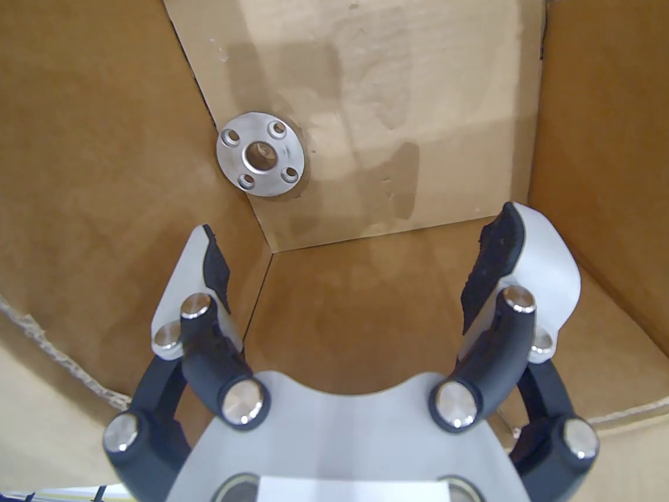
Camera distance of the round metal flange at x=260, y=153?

17.9 centimetres

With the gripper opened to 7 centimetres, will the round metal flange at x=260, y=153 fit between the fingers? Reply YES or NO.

YES

